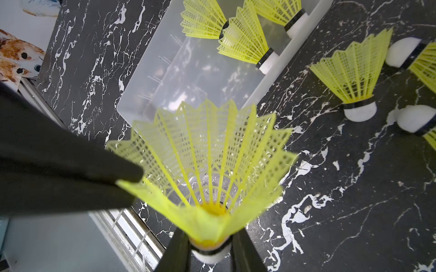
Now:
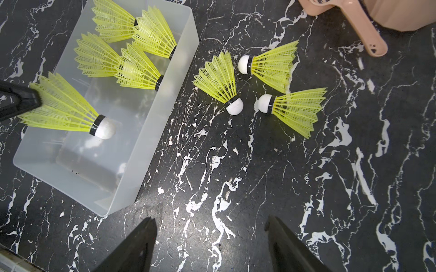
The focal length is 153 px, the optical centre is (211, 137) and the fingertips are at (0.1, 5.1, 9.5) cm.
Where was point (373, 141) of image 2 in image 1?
out of view
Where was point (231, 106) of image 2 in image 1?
[358, 110]
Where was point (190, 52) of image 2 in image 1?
[316, 21]
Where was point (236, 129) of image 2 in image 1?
[347, 139]
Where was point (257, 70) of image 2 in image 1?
[427, 67]
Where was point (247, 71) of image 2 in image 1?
[403, 64]
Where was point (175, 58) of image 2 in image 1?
[297, 29]
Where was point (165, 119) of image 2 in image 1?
[256, 102]
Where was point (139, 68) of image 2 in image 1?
[249, 36]
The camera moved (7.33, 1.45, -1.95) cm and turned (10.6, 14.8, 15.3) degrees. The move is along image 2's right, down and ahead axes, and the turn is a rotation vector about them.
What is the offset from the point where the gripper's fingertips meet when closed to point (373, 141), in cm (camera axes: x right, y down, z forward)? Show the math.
Match in image 1: out of view, so can't triangulate
Depth ≈ 21.6 cm
Right of the camera = (x − centre x) × depth ÷ focal length = (373 − 211) × 21.6 ÷ 153 = 22.9 cm
Down from the camera = (y − centre y) × depth ÷ focal length = (141 − 137) × 21.6 ÷ 153 = 0.6 cm
Offset = (right, down, depth) − fingertips = (22.9, 0.6, 21.6) − (0.1, 5.1, 9.5) = (22.8, -4.5, 12.1) cm
Is that point where the fingertips would close? no
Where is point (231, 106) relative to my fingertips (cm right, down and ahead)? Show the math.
Match in image 1: (358, 110)
Lens distortion: small
With the camera's turn undone = (358, 110) rotated by (-10.6, -14.8, -15.3) degrees = (287, 115)
Shift in x = 287 − 231 = 56 px
Pixels from centre = 287 − 211 = 76 px
Depth = (focal length × move right − pixels from centre × move ahead) ÷ shift = (153 × 7.33 − 76 × (-1.95)) ÷ 56 = (1121.49 − (-148.2)) ÷ 56 = 1269.69 ÷ 56 = 22.7 cm
Right of the camera ≈ 3.0 cm
Down from the camera ≈ -4.4 cm
Offset = (right, down, depth) − fingertips = (3.0, -4.4, 22.7) − (0.1, 5.1, 9.5) = (2.9, -9.5, 13.2) cm
Is that point where the fingertips would close? no
